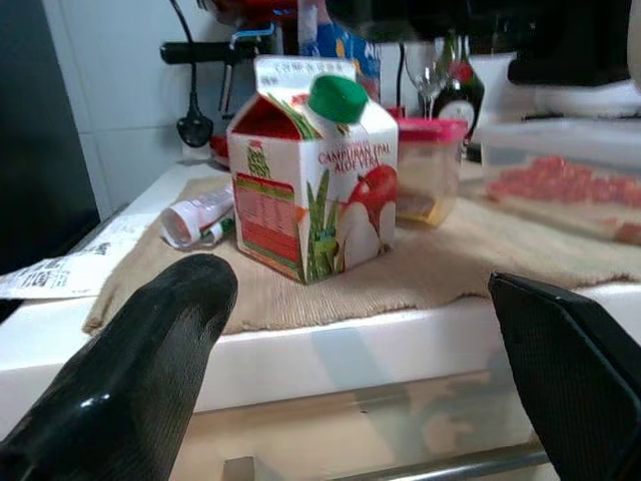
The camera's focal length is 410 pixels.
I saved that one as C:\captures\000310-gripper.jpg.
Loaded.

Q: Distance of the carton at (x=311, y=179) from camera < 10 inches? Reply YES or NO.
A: YES
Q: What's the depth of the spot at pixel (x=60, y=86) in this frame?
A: around 21.3 inches
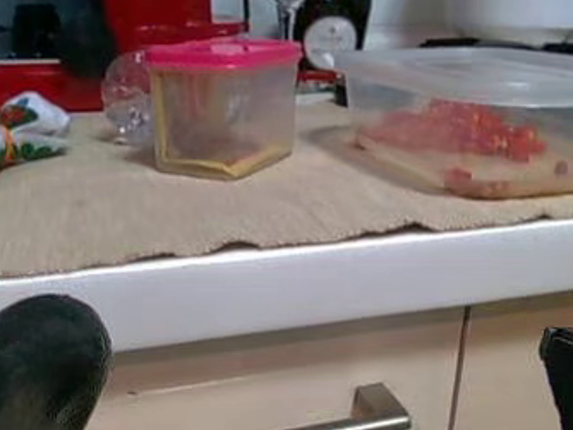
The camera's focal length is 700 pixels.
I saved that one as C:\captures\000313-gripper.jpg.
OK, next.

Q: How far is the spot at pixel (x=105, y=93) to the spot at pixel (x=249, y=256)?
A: around 9.0 inches
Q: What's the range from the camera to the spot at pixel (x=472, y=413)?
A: around 14.2 inches
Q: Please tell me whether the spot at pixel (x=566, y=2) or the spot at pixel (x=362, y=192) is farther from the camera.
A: the spot at pixel (x=566, y=2)
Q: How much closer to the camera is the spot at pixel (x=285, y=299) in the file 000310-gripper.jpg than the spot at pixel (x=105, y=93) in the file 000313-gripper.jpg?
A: 10.5 inches
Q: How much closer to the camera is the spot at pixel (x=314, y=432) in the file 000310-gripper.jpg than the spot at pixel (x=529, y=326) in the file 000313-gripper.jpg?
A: 5.7 inches
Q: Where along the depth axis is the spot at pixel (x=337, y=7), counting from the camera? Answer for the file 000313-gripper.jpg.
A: around 28.3 inches
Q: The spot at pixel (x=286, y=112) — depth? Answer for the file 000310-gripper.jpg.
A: around 7.4 inches
